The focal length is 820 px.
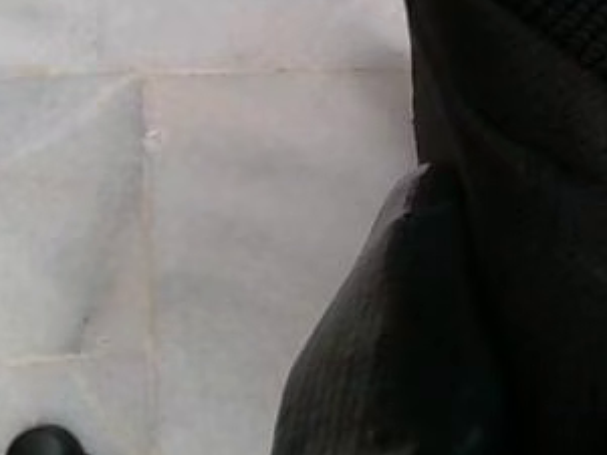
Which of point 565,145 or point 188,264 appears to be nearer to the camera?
point 565,145

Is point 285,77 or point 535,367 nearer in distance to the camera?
point 535,367

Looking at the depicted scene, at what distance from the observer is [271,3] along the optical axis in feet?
2.390

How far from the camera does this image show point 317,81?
719 millimetres

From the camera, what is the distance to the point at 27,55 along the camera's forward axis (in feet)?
2.470

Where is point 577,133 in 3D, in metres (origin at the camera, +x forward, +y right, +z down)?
(0.058, 0.020, -0.007)

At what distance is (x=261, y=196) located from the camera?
2.359ft

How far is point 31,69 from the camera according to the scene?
0.752 meters

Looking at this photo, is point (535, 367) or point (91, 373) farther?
point (91, 373)

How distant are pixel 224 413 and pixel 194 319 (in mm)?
84

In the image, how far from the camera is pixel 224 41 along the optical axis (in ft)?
2.400

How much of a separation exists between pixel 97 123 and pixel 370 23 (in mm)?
253

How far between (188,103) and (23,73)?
0.148 meters

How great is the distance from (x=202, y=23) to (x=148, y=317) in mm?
261

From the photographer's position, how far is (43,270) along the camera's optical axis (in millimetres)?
737

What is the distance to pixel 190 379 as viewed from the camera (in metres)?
0.714

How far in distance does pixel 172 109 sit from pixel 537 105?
694 millimetres

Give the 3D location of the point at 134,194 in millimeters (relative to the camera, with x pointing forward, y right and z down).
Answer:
(732, -144, -30)

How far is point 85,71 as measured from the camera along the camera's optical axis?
0.745 metres

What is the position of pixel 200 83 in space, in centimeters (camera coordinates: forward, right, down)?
(73.2, -8.9, -12.7)

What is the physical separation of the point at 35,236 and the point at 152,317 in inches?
4.86
